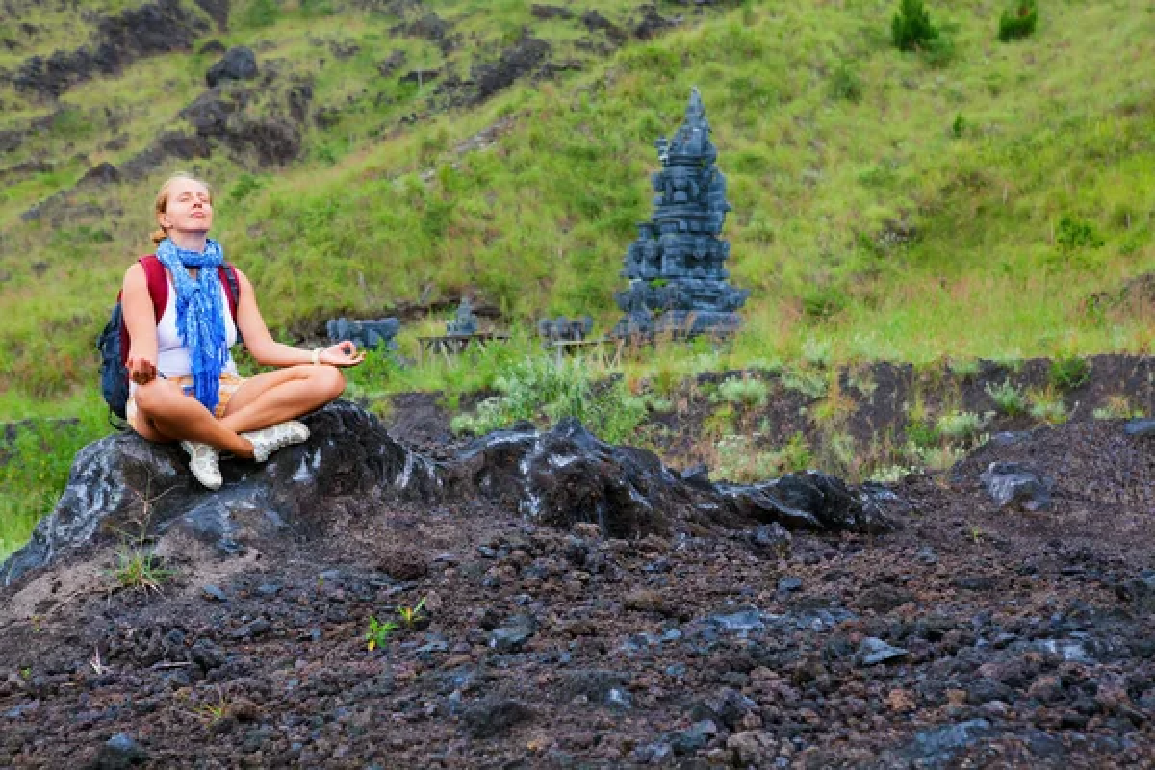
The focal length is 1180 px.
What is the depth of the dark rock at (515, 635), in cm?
368.2
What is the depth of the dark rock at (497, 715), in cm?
293.2
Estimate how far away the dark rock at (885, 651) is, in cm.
319.1
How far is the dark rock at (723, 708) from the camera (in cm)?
286.5
